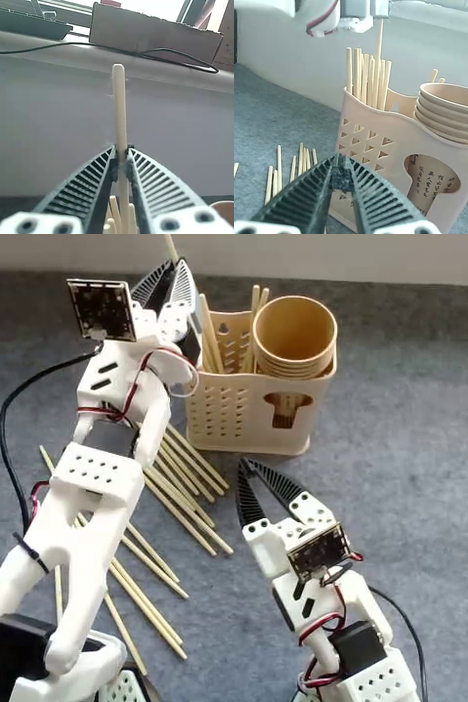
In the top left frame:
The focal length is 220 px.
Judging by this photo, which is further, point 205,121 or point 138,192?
point 205,121

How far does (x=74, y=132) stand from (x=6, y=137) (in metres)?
0.102

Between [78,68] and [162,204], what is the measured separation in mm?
269

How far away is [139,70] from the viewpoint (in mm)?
332

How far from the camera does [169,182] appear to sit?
9.4cm

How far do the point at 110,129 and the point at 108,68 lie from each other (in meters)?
0.110

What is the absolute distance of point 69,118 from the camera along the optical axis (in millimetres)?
360

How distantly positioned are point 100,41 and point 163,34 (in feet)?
0.278

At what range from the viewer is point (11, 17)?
0.273 metres

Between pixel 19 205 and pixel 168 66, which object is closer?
pixel 168 66

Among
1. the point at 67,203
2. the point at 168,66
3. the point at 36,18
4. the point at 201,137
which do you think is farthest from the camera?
the point at 201,137

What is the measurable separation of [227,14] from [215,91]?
0.447ft

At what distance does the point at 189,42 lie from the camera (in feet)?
0.990

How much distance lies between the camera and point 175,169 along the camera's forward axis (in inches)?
17.16

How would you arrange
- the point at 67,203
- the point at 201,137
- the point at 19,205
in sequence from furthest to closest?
the point at 201,137 → the point at 19,205 → the point at 67,203

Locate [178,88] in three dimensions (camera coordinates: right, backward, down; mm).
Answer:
(103, -366, -49)

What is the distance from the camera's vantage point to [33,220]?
0.252ft

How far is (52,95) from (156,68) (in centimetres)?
16.3

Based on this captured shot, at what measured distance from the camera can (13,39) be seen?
27.2 cm

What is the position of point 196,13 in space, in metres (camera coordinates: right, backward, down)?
(0.242, -0.664, -0.319)

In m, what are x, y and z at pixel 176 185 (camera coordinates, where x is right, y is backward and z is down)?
(0.025, -0.092, 0.029)

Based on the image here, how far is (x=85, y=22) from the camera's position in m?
0.630

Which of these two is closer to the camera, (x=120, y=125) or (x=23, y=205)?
(x=120, y=125)
